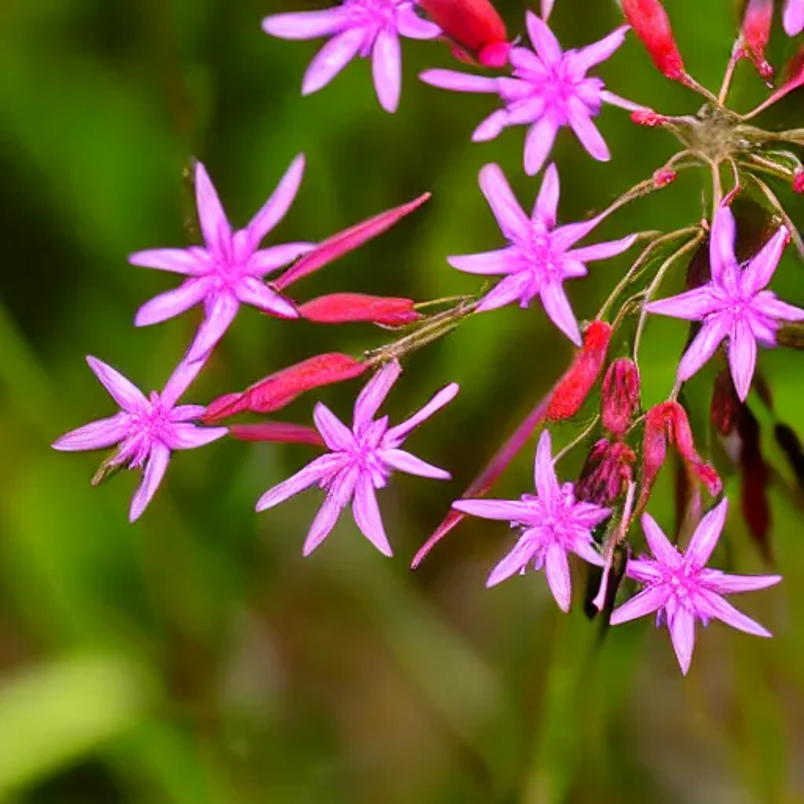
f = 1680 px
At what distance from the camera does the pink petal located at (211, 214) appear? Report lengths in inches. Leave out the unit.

6.3

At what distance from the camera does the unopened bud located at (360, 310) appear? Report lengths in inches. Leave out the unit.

6.2

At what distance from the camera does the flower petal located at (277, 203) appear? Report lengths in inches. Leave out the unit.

6.3

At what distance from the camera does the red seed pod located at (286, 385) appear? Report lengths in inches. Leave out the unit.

6.3

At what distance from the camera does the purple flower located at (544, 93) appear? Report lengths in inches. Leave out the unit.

6.1

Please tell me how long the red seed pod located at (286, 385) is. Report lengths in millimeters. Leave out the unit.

17

